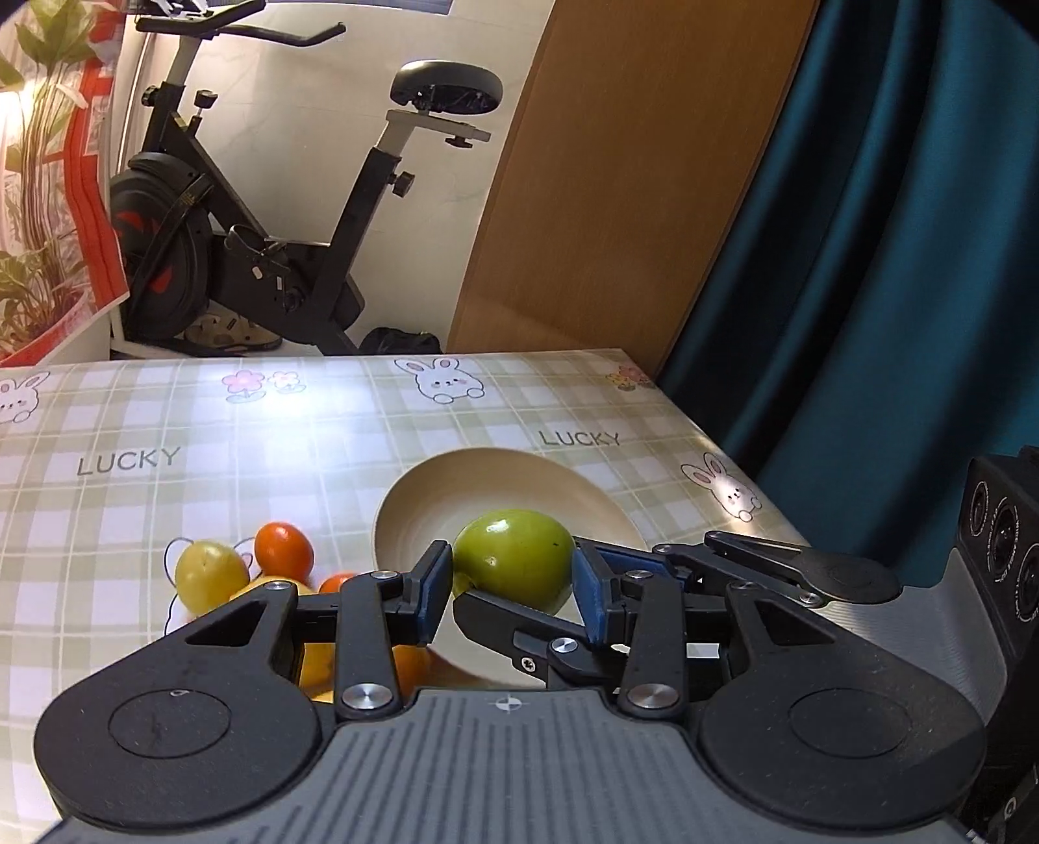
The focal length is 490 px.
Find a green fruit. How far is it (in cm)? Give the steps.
Pixel: (513, 555)
Edges: (505, 599), (523, 509)
Apparent size = √((523 - 505)² + (599 - 509)²) = 92 px
Real size ≈ 2.9 cm
Distance from the camera = focal length × real size / apparent size = 490 × 2.9 / 92 = 15.4 cm
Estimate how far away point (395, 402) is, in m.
0.444
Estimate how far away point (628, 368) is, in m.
0.646
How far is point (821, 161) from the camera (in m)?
0.453
